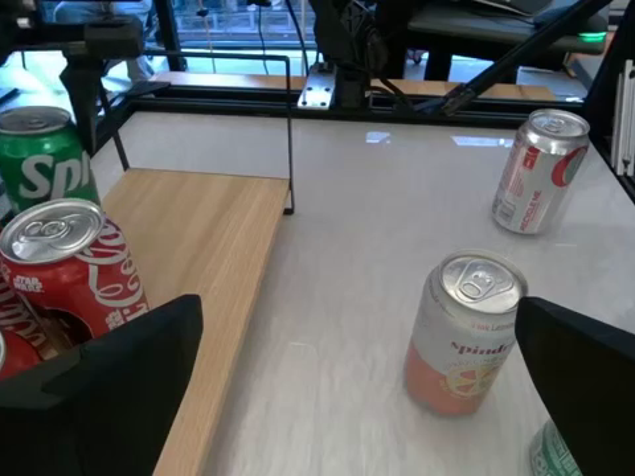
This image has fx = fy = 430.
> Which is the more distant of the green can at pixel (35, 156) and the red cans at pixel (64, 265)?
the green can
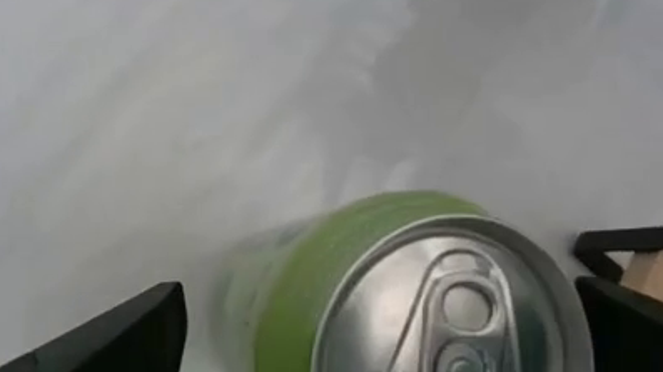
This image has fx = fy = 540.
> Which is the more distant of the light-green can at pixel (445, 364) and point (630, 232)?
point (630, 232)
